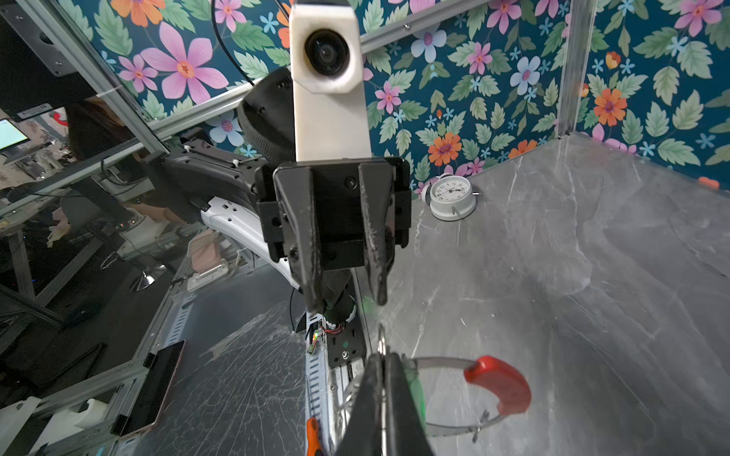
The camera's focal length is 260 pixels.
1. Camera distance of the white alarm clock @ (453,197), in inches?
24.9 in
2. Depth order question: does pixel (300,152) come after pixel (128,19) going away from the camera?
no
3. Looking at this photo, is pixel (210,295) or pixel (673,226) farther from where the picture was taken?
pixel (210,295)
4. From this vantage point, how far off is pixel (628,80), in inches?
23.4 in
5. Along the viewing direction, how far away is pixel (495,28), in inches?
24.3 in
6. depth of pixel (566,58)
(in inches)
27.2 in
